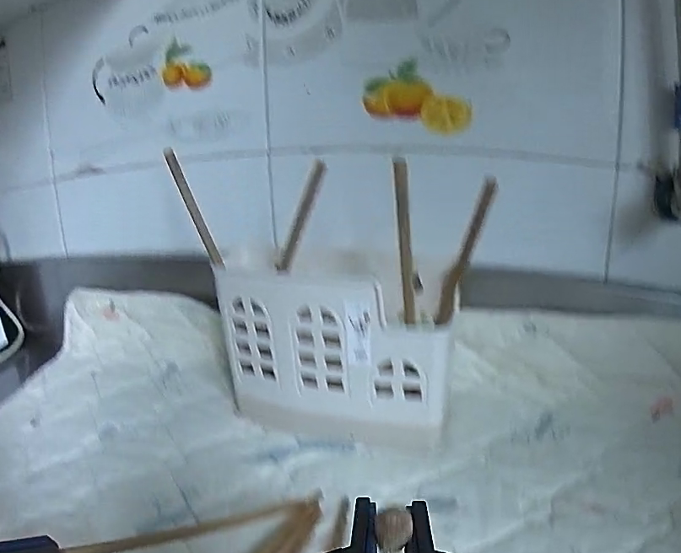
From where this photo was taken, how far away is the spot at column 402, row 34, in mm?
About 435 millimetres.
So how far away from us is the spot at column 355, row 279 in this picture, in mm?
About 365 millimetres.
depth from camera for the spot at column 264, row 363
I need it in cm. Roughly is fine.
About 42 centimetres.
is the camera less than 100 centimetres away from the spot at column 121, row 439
Yes.
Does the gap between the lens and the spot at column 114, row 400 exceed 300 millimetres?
Yes.
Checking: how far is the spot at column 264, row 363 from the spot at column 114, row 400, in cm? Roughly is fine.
About 19 centimetres.
